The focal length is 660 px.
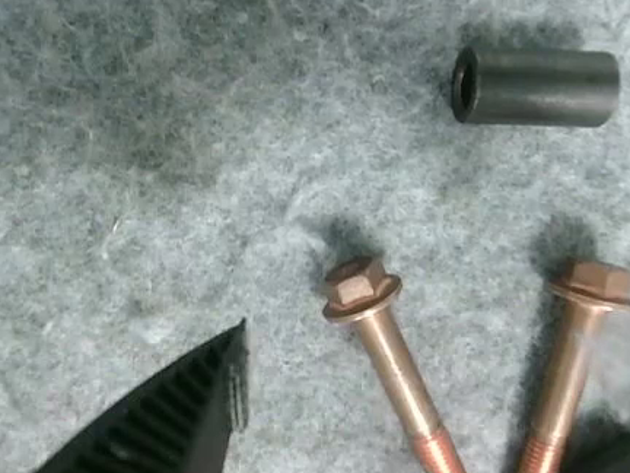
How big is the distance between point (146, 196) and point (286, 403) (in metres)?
0.063

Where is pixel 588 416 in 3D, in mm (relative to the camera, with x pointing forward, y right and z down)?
(180, 72, 48)

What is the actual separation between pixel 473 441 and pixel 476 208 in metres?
0.061

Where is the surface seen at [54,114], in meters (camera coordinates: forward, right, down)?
(0.152, -0.061, -0.029)

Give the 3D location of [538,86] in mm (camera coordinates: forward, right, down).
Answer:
(153, 50, -34)

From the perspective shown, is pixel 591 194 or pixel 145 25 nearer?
pixel 145 25

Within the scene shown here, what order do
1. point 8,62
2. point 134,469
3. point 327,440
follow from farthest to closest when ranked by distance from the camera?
1. point 327,440
2. point 8,62
3. point 134,469

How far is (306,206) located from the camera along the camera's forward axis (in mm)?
162

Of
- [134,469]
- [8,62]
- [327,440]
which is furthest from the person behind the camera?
[327,440]

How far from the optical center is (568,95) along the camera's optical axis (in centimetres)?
15.4

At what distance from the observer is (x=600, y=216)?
0.572ft

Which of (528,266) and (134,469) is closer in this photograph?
(134,469)

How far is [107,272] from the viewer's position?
0.512 feet

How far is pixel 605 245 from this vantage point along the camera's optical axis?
0.175 meters

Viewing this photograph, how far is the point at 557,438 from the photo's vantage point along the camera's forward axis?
16.8 cm

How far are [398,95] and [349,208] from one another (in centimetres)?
3.0

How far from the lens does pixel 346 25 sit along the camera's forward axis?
15.9 cm

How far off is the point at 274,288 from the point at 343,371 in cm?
2.8

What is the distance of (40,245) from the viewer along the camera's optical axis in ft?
0.504

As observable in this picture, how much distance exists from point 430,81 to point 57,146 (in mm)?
91

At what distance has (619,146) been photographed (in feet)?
0.568

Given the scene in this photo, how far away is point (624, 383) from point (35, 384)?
152mm

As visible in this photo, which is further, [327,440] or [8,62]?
[327,440]
